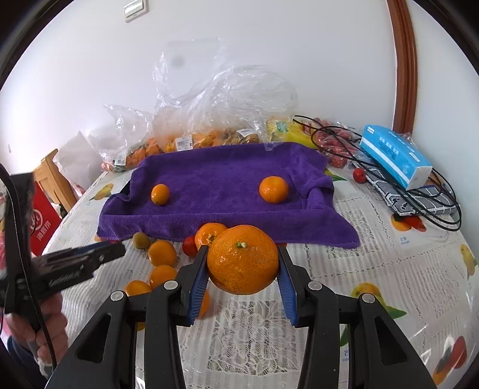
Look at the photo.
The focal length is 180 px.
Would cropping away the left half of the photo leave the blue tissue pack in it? Yes.
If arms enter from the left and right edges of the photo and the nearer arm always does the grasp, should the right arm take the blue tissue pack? Yes.
